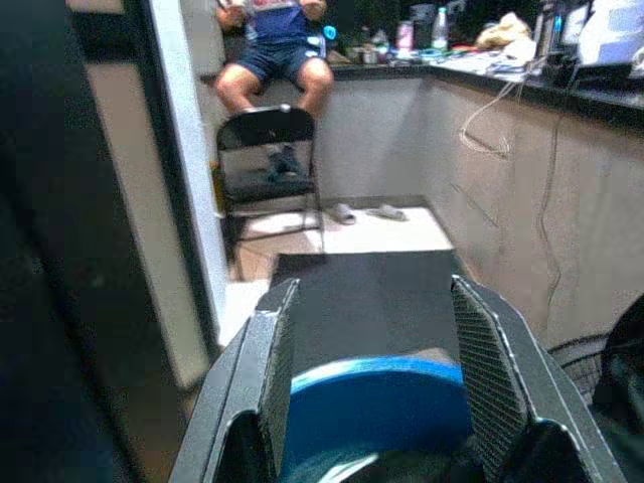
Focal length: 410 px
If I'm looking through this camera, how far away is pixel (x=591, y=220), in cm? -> 91.7
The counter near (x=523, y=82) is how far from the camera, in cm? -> 114.9
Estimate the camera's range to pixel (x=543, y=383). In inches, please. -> 2.7
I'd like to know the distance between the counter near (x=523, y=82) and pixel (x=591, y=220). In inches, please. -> 18.4
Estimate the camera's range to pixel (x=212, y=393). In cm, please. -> 7.0
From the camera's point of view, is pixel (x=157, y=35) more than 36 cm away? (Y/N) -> Y
